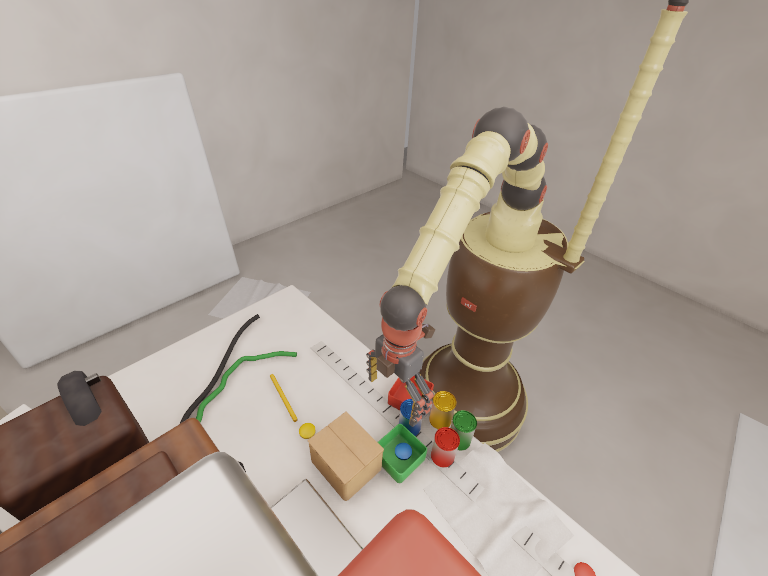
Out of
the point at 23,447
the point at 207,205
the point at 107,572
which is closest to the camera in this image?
the point at 107,572

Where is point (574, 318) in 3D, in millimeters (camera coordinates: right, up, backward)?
(1178, -189, -2513)

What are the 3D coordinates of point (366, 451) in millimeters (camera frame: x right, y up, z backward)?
(-40, -378, -940)

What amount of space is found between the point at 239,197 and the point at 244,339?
5.826ft

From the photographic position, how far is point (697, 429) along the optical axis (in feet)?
6.40

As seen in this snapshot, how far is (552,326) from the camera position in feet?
8.04

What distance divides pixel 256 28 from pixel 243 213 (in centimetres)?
114.2

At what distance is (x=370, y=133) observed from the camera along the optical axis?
11.050 ft

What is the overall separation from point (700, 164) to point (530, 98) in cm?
115.2

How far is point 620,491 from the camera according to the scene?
171.0cm

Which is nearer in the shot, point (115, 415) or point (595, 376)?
point (115, 415)

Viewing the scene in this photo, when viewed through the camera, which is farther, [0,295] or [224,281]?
[224,281]

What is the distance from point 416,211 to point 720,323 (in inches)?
87.27

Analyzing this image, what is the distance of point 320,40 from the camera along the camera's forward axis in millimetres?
2661

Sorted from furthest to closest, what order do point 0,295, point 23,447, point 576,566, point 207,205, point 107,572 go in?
point 207,205 → point 0,295 → point 576,566 → point 23,447 → point 107,572

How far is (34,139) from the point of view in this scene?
5.646 feet

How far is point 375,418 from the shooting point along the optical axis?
1.12m

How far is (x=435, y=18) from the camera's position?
10.397 ft

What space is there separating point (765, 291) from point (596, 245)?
38.33 inches

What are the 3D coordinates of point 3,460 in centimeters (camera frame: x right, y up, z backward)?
(-67.3, -30.5, -71.9)

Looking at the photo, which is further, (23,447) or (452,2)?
(452,2)

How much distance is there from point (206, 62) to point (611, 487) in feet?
9.55

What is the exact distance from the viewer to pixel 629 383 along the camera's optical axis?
214.6 cm
